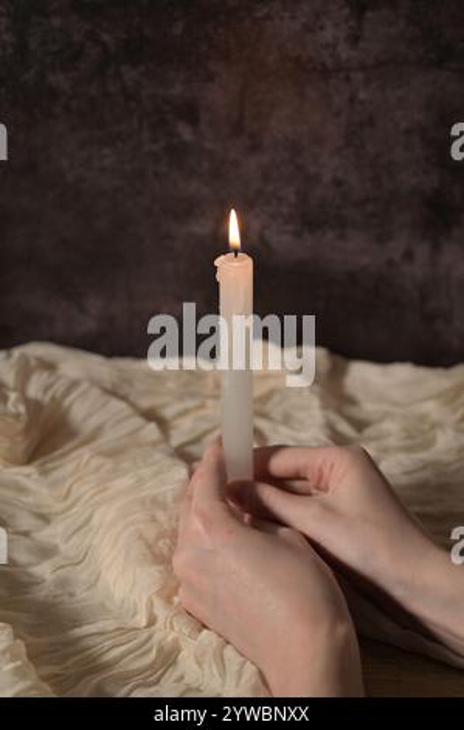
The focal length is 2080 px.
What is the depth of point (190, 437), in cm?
157.4
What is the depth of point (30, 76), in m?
1.628
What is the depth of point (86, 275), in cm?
169.8
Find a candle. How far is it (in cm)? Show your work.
Position in the image: (233, 375)
Edges: (233, 210), (239, 477)
Size in pixels = √((239 - 233)² + (477 - 210)²) = 267 px
Real size ≈ 17.0 cm
Depth = focal length · real size / size in pixels = 2080 · 17.0 / 267 = 132.4 cm
